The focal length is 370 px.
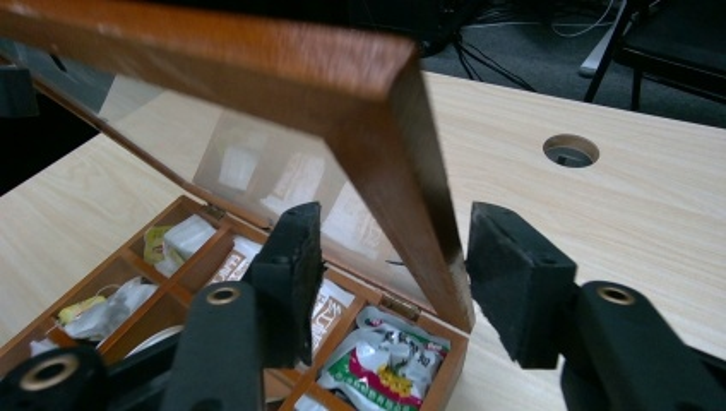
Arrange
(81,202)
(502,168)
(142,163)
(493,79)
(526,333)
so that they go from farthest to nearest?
1. (493,79)
2. (142,163)
3. (81,202)
4. (502,168)
5. (526,333)

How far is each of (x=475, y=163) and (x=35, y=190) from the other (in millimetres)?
509

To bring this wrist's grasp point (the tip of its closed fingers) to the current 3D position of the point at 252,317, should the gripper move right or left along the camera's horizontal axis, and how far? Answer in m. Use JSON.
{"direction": "left", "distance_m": 0.027}

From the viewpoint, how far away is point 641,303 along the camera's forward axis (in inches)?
2.47

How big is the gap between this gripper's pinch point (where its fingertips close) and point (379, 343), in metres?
0.13

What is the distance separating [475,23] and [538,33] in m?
0.32

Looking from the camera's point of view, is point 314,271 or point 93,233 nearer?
point 314,271

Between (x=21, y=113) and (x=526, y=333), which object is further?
(x=21, y=113)

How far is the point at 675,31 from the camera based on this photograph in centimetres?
85.7

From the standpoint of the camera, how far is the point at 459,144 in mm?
389

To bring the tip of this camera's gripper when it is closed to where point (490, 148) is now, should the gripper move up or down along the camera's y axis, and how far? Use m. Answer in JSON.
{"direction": "up", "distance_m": 0.065}

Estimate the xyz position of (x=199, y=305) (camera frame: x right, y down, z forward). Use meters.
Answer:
(-0.028, 0.017, 0.063)

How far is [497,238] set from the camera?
82mm

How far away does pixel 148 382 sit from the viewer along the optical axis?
6.2cm

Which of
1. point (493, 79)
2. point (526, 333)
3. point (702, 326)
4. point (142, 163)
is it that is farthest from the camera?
point (493, 79)

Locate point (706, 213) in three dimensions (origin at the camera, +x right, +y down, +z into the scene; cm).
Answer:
(27.4, 0.7, 29.4)

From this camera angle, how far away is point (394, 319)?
222mm

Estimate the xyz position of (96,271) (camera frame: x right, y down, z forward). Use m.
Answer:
(-0.202, 0.051, 0.281)

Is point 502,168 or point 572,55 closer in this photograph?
point 502,168

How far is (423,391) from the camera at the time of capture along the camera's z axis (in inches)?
7.86

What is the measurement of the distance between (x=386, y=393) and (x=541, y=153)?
27.8cm

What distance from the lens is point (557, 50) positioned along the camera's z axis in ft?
5.27

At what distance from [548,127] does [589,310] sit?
374mm

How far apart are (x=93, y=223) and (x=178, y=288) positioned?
0.685ft

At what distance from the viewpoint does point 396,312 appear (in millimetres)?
222

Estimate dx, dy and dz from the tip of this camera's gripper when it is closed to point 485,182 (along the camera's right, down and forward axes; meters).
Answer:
(0.107, -0.028, 0.237)
